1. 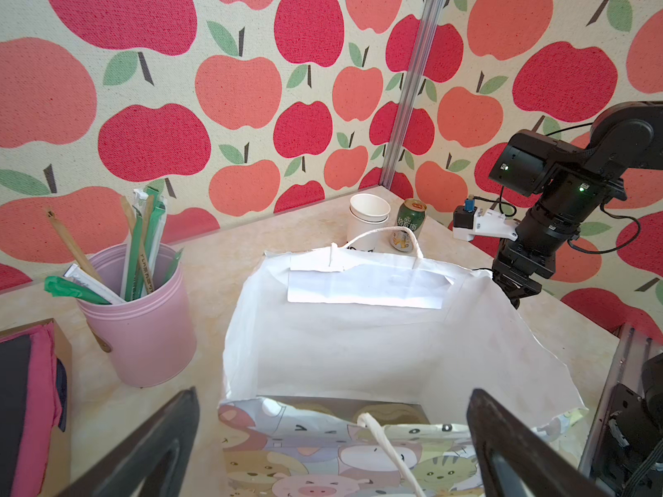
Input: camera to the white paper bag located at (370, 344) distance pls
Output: Roughly 12.1 inches
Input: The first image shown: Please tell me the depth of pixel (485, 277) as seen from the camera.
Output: Roughly 9.9 inches
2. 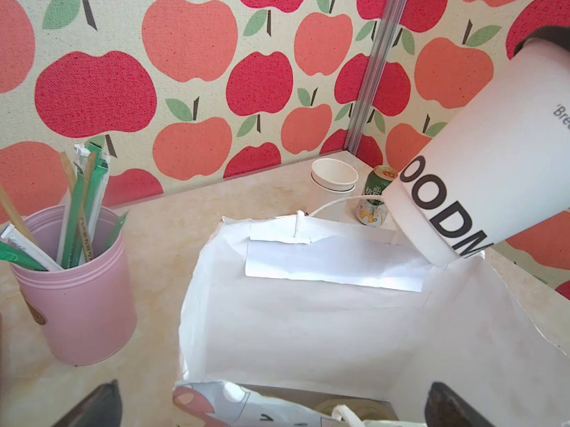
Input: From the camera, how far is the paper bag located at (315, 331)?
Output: Roughly 12.1 inches
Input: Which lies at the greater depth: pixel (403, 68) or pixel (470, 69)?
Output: Pixel (403, 68)
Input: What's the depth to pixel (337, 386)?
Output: Roughly 14.3 inches
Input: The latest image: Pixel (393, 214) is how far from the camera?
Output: Roughly 8.0 inches
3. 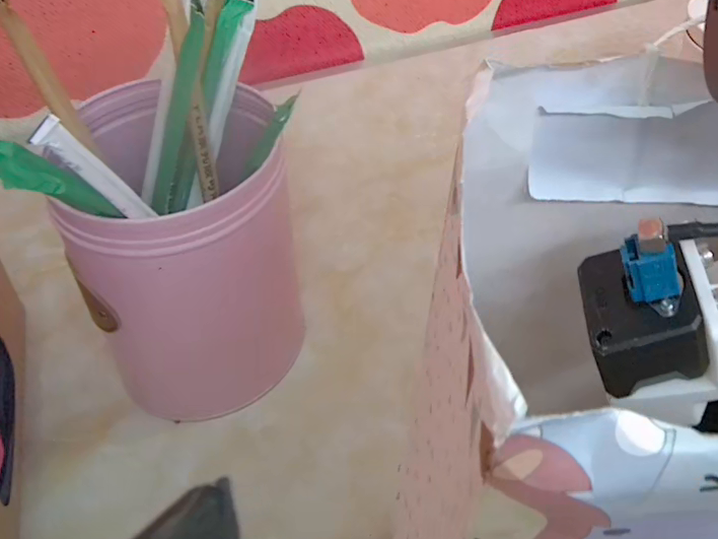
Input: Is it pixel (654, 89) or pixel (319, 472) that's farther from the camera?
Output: Pixel (319, 472)
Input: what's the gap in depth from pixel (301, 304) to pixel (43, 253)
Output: Roughly 3.0 inches
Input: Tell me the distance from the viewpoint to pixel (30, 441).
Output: Roughly 18.3 inches
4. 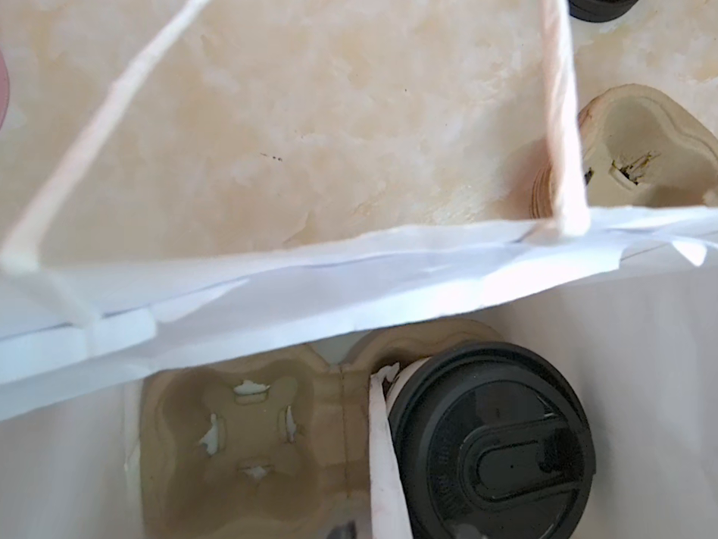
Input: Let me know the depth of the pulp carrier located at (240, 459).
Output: Roughly 12.9 inches
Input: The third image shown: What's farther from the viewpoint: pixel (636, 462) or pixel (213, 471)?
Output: Pixel (213, 471)
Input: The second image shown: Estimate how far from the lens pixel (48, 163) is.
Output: Roughly 20.5 inches
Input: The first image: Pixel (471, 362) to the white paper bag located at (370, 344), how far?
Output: Roughly 4.0 inches
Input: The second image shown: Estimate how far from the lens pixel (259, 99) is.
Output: Roughly 29.0 inches
